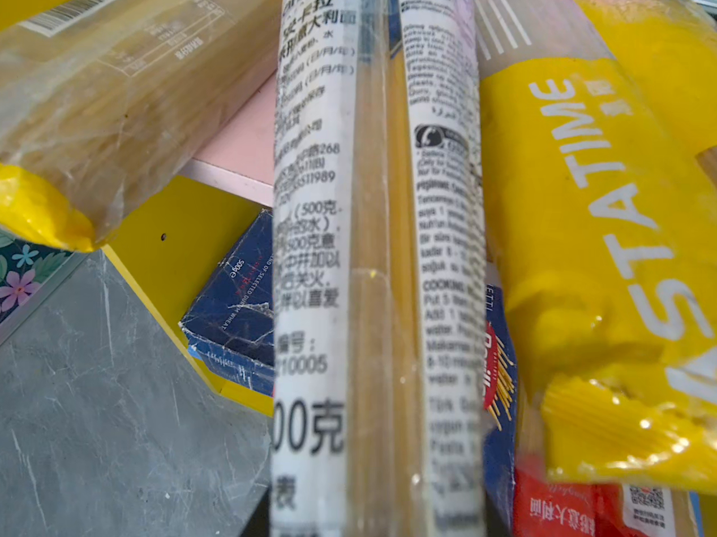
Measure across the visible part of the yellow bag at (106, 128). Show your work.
True size: about 7.7 cm
Edge pixels: (51, 8), (141, 204)
Size in pixels = sqrt((141 - 51)^2 + (204 - 8)^2) = 216 px
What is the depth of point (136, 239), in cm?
26.8
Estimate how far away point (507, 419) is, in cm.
32.9
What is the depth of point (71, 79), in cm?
11.9
